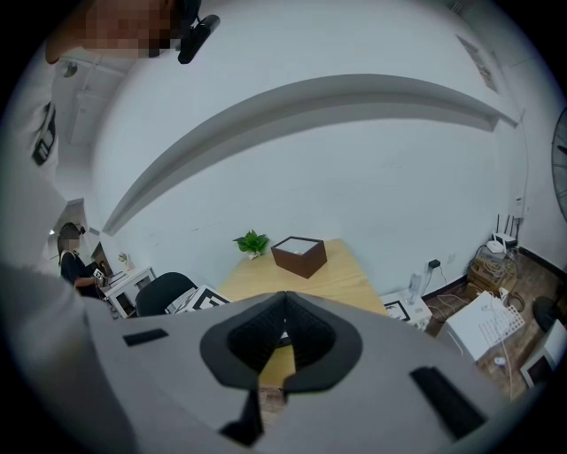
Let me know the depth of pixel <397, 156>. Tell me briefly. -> Somewhere near 545mm.
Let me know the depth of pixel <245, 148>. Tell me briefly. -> Somewhere near 659mm.
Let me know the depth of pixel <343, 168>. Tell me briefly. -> Somewhere near 616mm.
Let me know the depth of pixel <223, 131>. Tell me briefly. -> Somewhere near 644mm.
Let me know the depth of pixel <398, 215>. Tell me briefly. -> Somewhere near 623mm.
